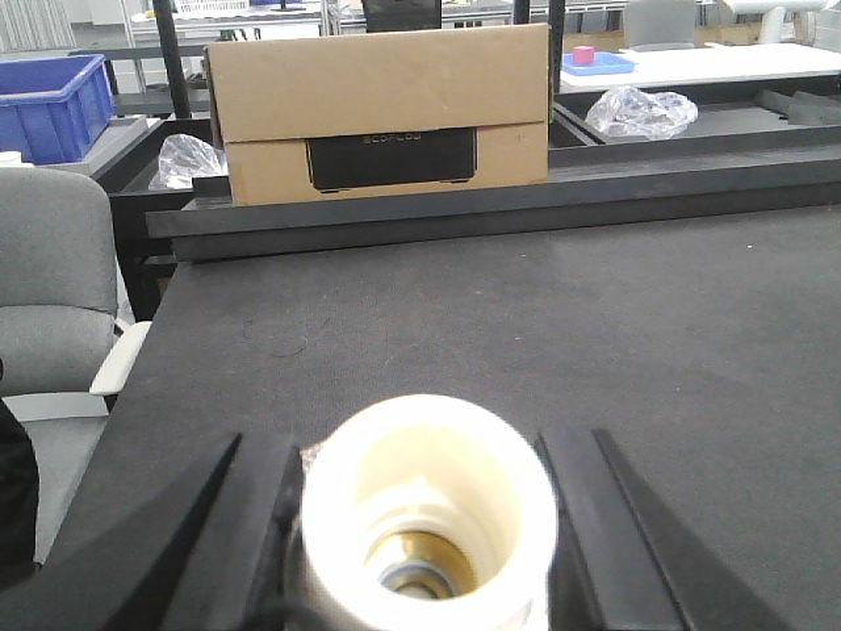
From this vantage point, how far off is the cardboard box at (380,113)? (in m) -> 0.901 meters
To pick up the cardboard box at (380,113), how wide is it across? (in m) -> 0.219 meters
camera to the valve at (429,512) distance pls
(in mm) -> 109 millimeters
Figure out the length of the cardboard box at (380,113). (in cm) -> 46.7 centimeters
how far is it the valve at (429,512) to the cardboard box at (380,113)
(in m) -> 0.841 meters
